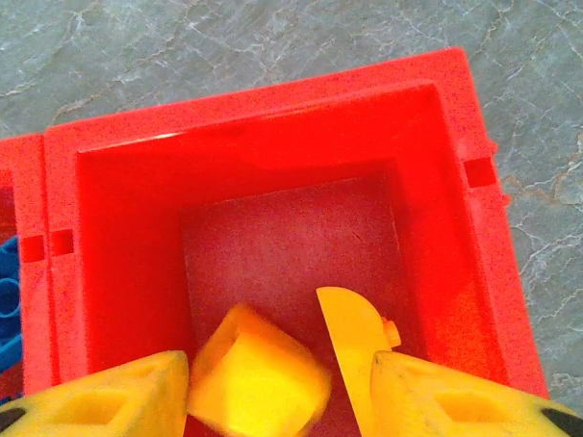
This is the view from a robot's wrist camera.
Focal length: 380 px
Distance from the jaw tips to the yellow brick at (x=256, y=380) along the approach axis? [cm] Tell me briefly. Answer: I'd say 1.3 cm.
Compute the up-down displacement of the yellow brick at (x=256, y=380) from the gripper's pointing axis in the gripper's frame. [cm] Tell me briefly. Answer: Move 1.9 cm down.
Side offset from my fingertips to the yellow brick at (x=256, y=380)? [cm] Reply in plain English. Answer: Roughly 0.7 cm to the left for the yellow brick at (x=256, y=380).
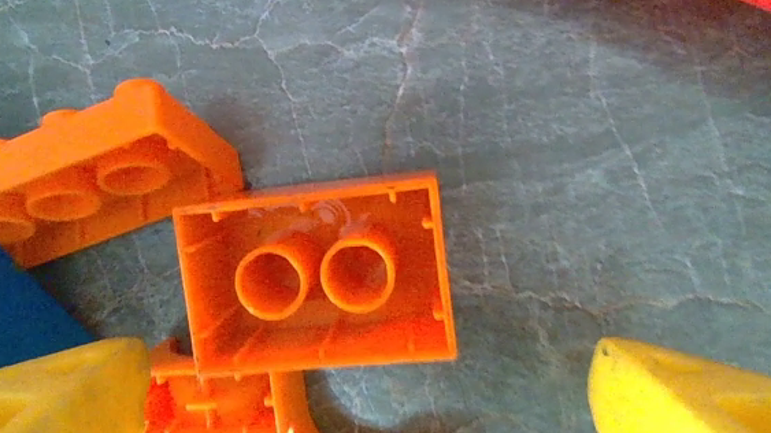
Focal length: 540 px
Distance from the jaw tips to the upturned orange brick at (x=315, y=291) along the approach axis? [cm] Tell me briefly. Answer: I'd say 1.1 cm.
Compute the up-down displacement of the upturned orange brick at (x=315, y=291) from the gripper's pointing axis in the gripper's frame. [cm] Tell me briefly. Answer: Move 0.7 cm up.
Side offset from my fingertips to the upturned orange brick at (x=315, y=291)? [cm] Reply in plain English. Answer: Roughly 1.0 cm to the left for the upturned orange brick at (x=315, y=291).
